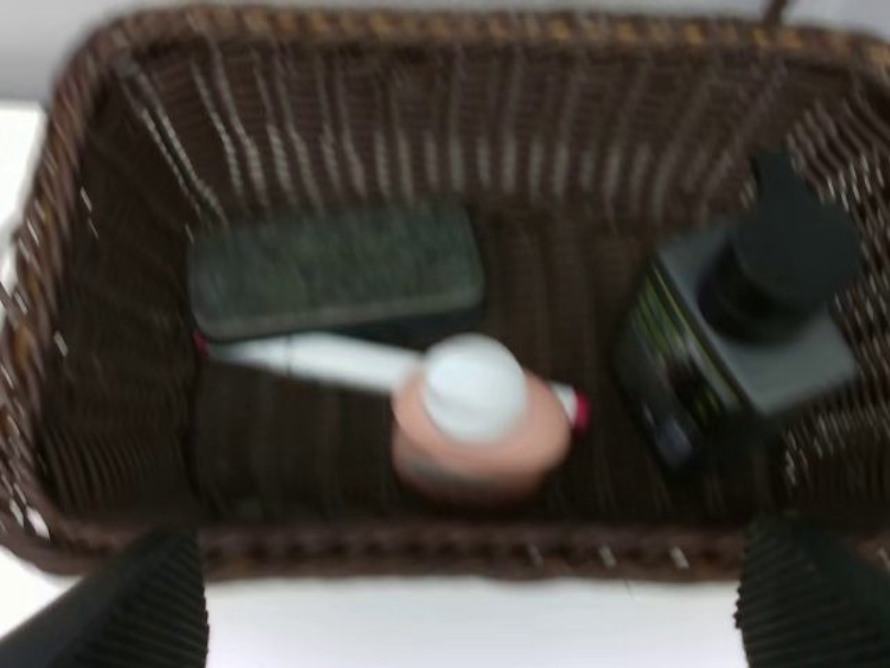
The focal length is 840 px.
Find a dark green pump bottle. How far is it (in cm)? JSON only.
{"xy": [737, 327], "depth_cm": 26.5}
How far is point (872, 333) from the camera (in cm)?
32.5
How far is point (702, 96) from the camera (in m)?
0.364
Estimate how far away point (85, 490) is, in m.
0.282
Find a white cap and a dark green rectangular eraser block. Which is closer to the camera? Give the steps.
White cap: pixel (476, 419), depth: about 31.2 cm
Dark green rectangular eraser block: pixel (335, 269), depth: about 37.1 cm
Compare the depths: 31.2 < 37.1
Answer: white cap
